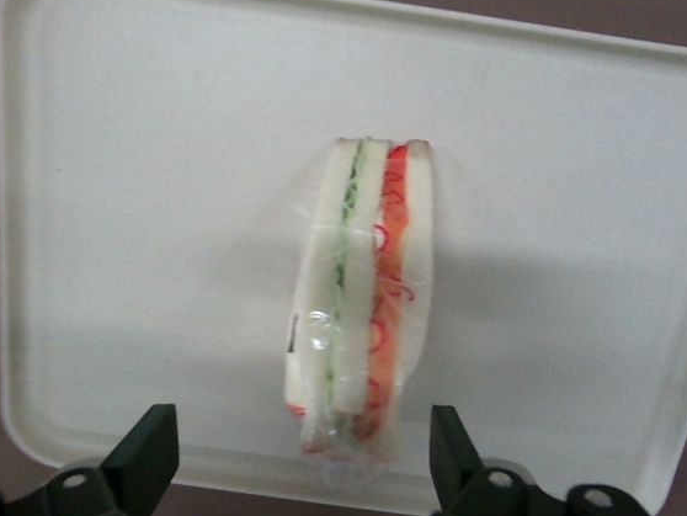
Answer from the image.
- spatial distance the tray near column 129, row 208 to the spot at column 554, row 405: 0.259 metres
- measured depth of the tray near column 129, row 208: 0.251 metres
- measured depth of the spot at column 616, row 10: 0.229 metres
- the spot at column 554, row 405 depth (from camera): 0.272 metres
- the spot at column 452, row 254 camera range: 0.254 metres
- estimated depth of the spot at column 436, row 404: 0.273 metres
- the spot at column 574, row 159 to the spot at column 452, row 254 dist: 0.078 metres
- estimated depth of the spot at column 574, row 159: 0.243 metres
